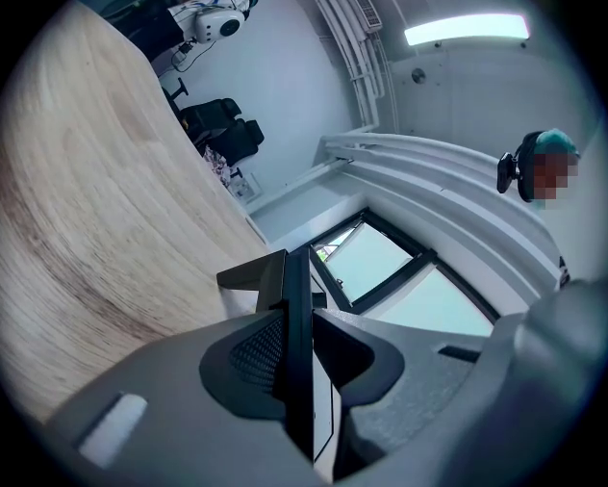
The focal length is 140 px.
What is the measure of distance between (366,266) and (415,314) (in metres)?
0.703

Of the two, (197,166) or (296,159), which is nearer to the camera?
(197,166)

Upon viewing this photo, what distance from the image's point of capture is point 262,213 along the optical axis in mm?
2194

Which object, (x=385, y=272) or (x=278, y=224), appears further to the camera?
(x=278, y=224)

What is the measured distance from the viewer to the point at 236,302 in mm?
167

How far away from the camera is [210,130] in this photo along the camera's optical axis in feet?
3.967

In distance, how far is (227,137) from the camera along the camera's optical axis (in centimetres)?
147.1

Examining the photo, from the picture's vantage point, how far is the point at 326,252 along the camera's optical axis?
1.895m

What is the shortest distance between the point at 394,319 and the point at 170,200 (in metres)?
1.356

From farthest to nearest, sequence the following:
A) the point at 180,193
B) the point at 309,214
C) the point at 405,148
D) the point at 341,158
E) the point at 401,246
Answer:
the point at 341,158 > the point at 309,214 > the point at 401,246 > the point at 405,148 > the point at 180,193

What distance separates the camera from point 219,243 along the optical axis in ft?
0.684

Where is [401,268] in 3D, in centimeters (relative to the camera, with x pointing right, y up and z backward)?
(82.8, -21.2, -109.8)

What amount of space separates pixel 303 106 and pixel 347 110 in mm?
805

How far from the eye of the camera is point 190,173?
8.24 inches

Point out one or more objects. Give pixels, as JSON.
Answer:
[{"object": "black handset", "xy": [296, 362]}]

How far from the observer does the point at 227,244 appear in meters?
0.230

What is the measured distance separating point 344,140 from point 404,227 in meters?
1.334

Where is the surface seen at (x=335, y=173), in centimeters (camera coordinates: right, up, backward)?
(50.4, 112.2, -217.6)
